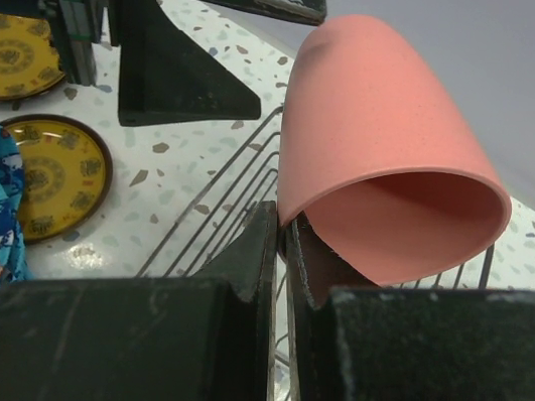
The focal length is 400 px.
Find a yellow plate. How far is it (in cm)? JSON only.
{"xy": [68, 158], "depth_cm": 43.1}
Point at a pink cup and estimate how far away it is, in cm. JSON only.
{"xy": [388, 171], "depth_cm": 10.2}
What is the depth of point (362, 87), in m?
0.13
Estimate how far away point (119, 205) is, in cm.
42.5
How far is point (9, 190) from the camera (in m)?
0.38
